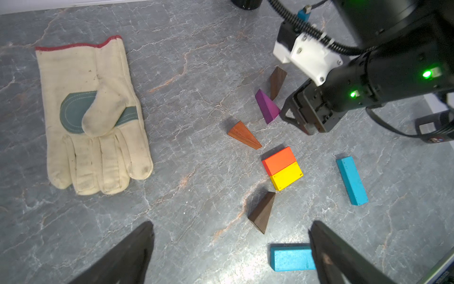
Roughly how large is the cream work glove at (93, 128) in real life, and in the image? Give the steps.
True span: about 24.2 cm
Edge pixels: (82, 43), (103, 193)
Span in the image = sqrt((103 - 82)^2 + (193 - 43)^2) = 151 px
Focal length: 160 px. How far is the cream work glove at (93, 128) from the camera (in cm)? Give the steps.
Depth = focal length * true span / span in the image = 160 * 24.2 / 151 = 25.6 cm
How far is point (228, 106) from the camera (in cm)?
32.1
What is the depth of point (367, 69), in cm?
14.5
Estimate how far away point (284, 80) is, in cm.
36.3
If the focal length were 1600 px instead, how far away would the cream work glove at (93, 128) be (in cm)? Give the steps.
Depth = focal length * true span / span in the image = 1600 * 24.2 / 151 = 256.4 cm
